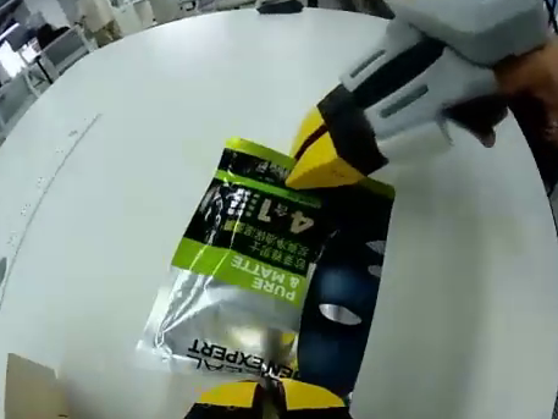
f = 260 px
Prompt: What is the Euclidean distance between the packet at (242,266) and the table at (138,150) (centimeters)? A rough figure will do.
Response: 17cm

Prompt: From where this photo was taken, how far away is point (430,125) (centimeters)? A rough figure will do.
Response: 9cm

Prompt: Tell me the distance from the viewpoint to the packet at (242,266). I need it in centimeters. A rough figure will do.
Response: 14cm

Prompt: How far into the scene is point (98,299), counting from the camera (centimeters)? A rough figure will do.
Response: 14cm

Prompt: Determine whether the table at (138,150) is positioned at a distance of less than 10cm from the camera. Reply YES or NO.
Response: NO

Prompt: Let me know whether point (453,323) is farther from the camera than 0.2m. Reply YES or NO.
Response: NO

